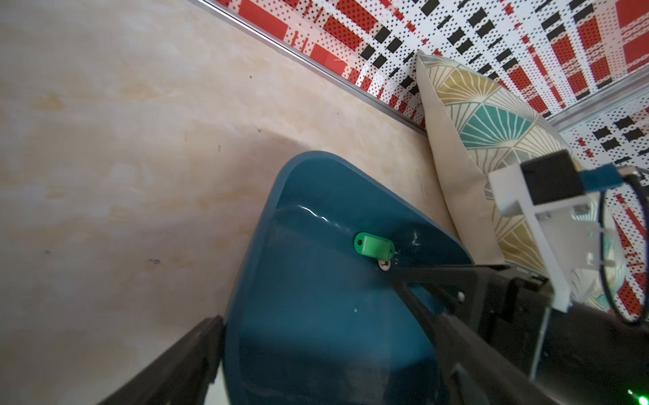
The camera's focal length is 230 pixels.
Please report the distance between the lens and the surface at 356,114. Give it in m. 0.36 m.
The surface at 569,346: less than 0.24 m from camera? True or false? True.
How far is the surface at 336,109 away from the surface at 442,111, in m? 0.18 m.
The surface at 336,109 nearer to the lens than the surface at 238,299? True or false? False.
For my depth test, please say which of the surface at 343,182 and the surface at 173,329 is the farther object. The surface at 343,182.
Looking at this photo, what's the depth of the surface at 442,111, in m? 0.37 m.
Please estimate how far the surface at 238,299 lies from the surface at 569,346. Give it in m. 0.18 m.
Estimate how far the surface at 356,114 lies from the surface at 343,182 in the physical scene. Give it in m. 0.20 m.
